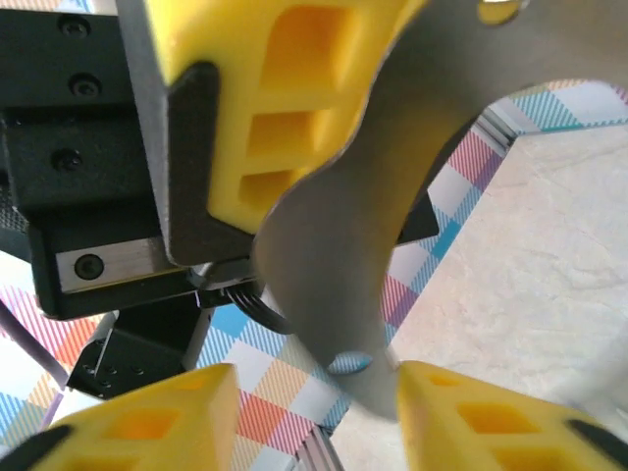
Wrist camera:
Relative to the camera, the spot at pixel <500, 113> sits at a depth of 76.5 centimeters.
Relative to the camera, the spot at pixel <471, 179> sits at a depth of 82.3 centimeters.
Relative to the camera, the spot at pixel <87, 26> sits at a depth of 8.7 centimeters.
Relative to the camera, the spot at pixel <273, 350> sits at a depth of 76.0 centimeters.
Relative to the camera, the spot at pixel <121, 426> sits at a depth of 6.9 centimeters.
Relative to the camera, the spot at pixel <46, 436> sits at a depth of 6.1 centimeters.
